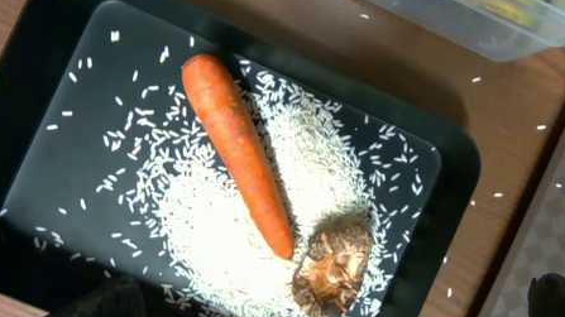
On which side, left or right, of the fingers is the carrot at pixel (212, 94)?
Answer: Left
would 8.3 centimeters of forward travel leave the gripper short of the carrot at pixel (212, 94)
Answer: Yes
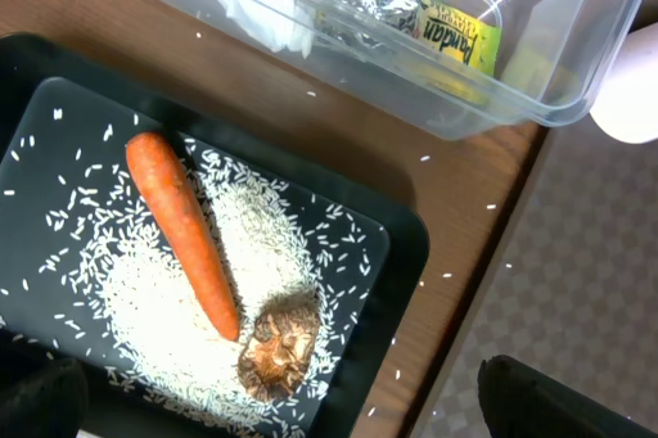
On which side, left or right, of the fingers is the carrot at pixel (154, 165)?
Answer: Left
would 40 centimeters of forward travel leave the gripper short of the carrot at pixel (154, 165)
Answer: No
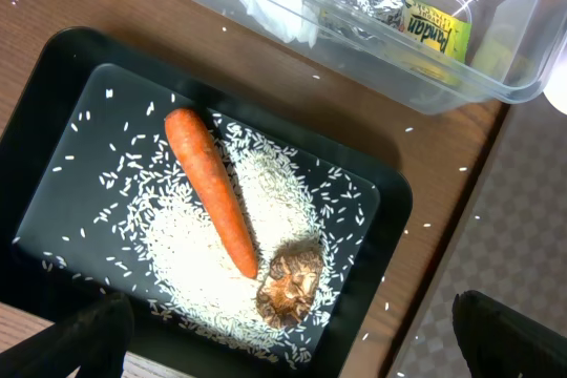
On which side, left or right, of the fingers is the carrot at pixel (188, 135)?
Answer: Left
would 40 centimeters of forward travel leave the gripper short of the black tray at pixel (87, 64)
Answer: No
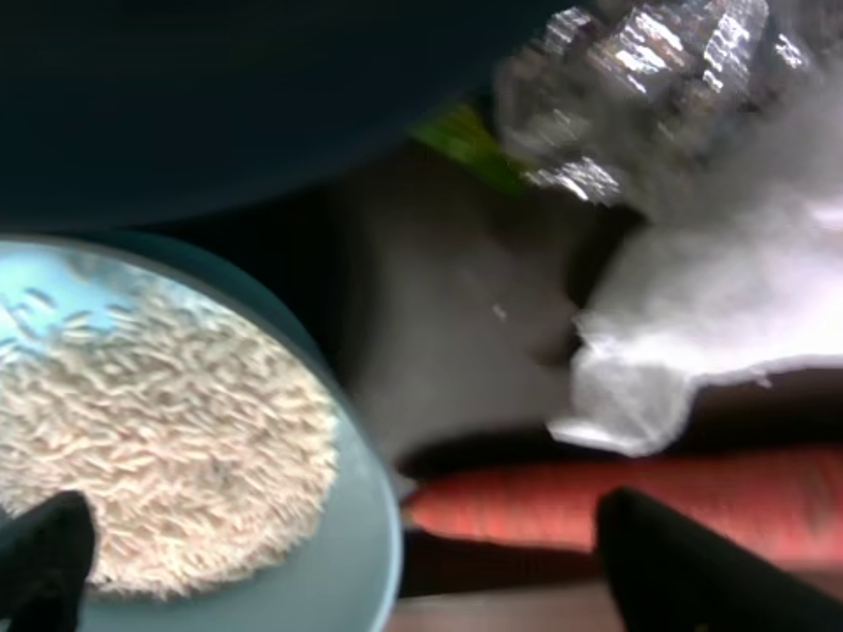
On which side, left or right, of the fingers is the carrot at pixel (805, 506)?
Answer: Right
